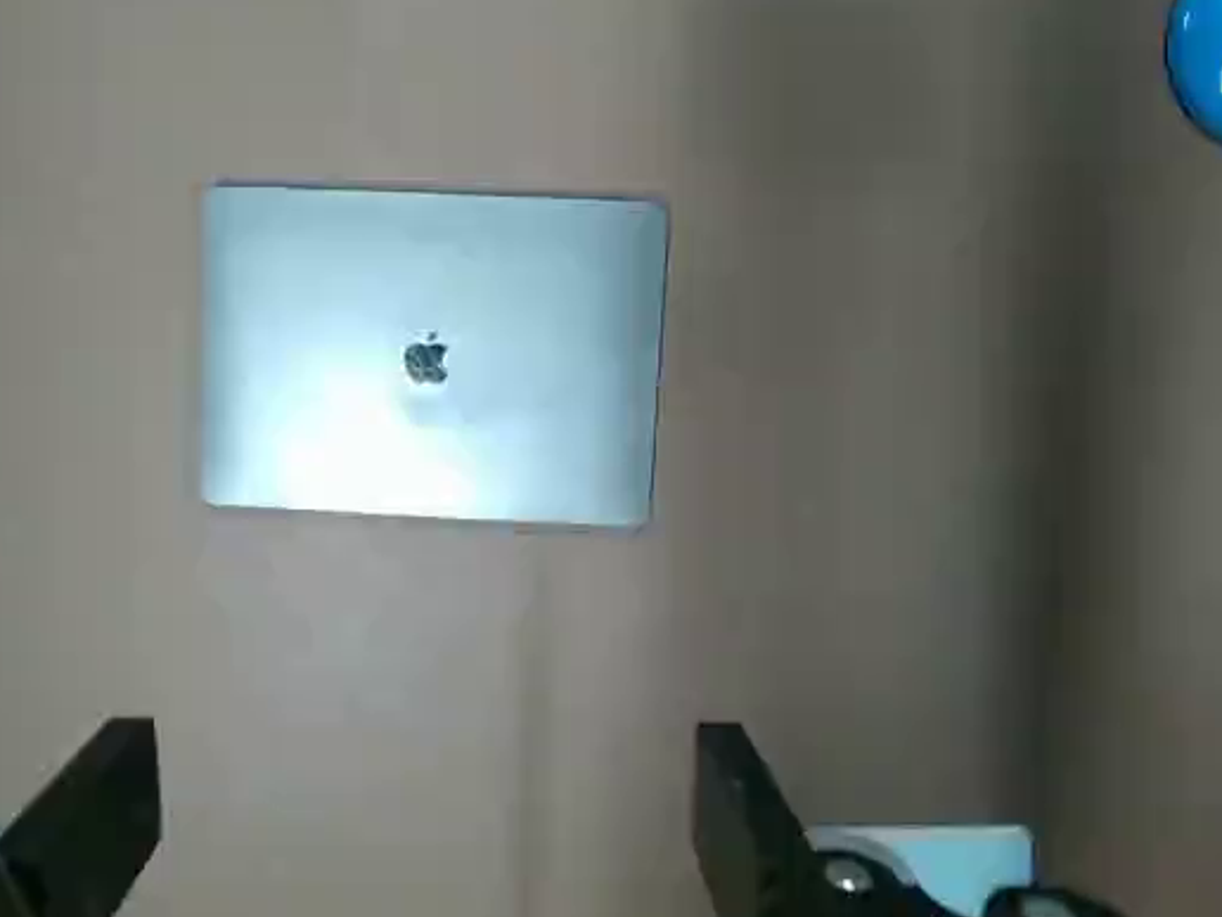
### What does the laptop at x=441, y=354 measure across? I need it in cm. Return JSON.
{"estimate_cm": 21.3}

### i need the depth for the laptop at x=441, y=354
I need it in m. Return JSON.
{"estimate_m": 0.611}

